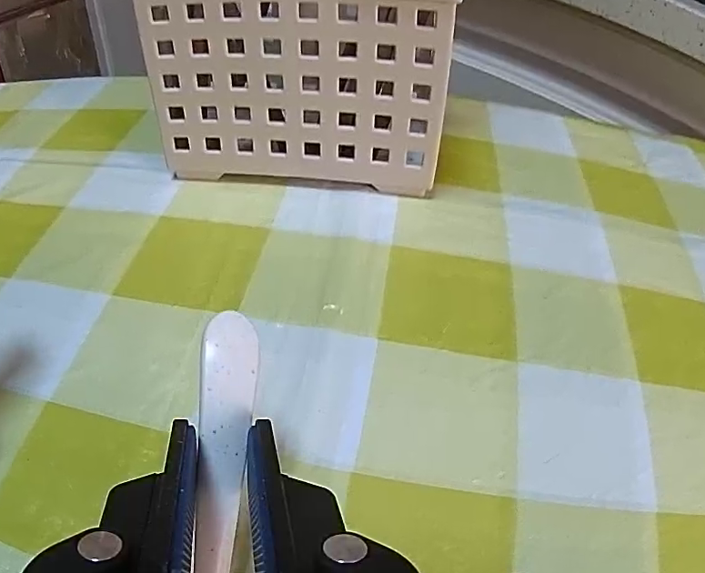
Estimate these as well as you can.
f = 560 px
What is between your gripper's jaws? A white, speckled utensil with a rounded end
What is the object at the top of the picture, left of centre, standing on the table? A beige plastic basket with square holes
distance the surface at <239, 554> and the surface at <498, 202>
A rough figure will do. ~22 cm
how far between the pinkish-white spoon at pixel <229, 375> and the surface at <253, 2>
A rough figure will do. ~17 cm
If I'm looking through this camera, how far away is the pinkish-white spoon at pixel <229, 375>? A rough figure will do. ~14 cm
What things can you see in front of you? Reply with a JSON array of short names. ["beige basket", "speckled white utensil handle", "green and white checkered tablecloth", "black gripper jaws"]
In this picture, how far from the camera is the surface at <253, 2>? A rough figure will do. ~22 cm
